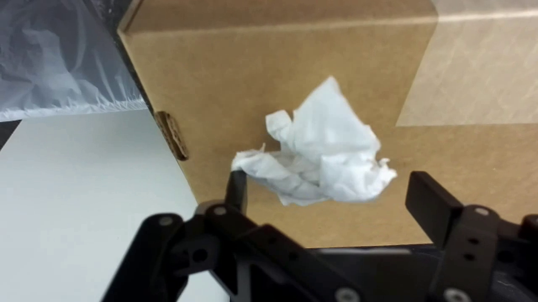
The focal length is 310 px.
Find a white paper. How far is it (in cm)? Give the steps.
Location: (336, 155)
Endpoints: (273, 191), (365, 124)
Size in pixels = √((365 - 273)² + (191 - 124)²) = 114 px
Physical size ≈ 5.5 cm
Depth = focal length · physical size / size in pixels = 310 · 5.5 / 114 = 15.0 cm
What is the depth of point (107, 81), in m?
0.463
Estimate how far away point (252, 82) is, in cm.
13.6
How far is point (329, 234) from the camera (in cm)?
25.3
